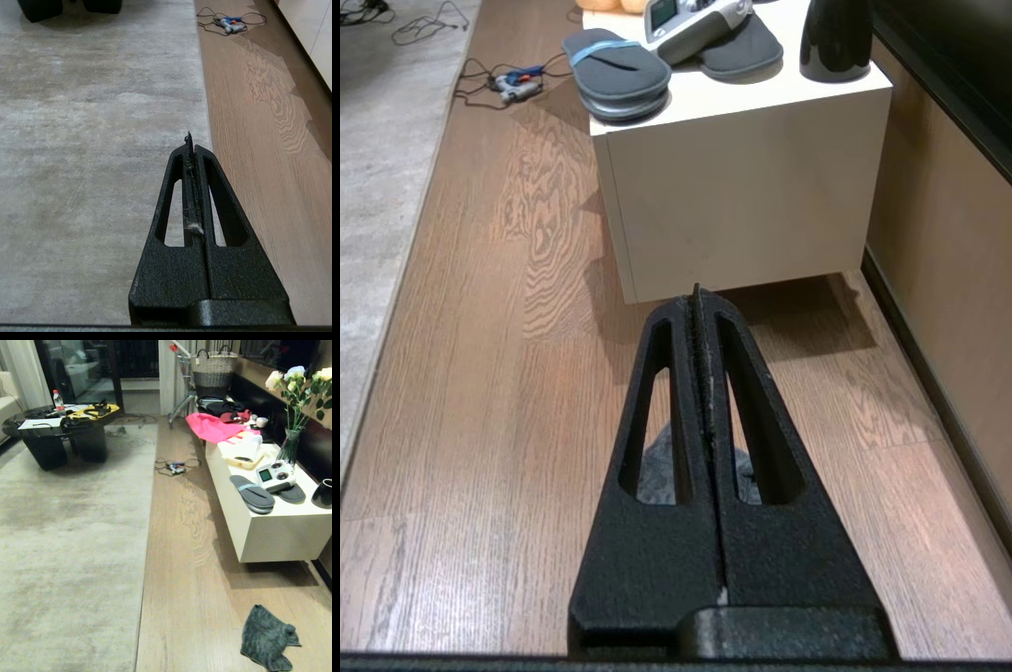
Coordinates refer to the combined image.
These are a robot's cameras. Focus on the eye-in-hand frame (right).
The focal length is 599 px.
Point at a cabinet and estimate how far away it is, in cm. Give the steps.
Location: (744, 187)
Endpoints: (598, 168), (885, 125)
Span in the image = sqrt((885 - 598)**2 + (168 - 125)**2) = 290 px
True span ~ 38.0 cm
Distance from the camera = focal length * true span / span in the image = 599 * 38.0 / 290 = 78.5 cm
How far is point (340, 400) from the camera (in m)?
1.02
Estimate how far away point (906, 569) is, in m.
0.72
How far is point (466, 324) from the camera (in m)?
1.11
